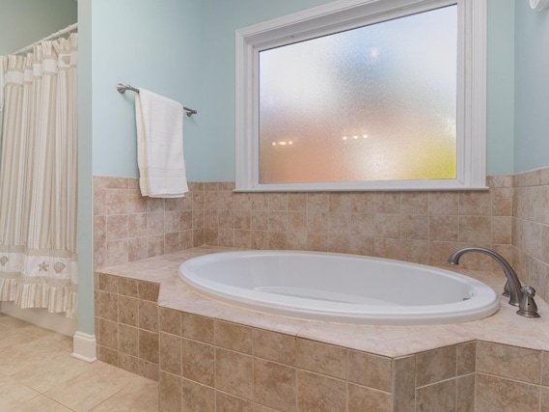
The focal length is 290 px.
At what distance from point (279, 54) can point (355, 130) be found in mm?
870

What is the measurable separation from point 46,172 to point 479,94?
257 centimetres

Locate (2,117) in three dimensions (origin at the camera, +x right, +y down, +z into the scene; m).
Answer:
(-2.00, -0.65, 2.05)

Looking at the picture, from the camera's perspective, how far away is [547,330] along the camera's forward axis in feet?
2.91

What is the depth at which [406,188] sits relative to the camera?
1745 millimetres

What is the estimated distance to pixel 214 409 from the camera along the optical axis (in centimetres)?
94

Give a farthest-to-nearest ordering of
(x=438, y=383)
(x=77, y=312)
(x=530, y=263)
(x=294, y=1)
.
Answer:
(x=294, y=1) > (x=77, y=312) > (x=530, y=263) > (x=438, y=383)

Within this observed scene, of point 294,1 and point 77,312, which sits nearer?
point 77,312

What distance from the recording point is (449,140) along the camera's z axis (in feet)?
5.77

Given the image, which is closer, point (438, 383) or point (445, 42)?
point (438, 383)

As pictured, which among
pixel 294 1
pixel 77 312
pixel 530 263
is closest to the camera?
pixel 530 263

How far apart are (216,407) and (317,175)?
1529 mm

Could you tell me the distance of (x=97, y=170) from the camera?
155 centimetres

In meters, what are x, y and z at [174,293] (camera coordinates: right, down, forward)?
(-0.42, 0.37, 1.18)

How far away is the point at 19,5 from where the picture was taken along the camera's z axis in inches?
86.1

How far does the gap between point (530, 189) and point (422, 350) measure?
1044 mm

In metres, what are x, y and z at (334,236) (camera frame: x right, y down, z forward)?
(0.40, 0.21, 1.94)

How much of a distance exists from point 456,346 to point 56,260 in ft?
6.66

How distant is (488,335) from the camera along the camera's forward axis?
845 millimetres

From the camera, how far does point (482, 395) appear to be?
828 mm

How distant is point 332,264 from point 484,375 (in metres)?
1.00

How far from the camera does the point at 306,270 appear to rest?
1.85 m

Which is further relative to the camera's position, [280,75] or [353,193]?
[280,75]
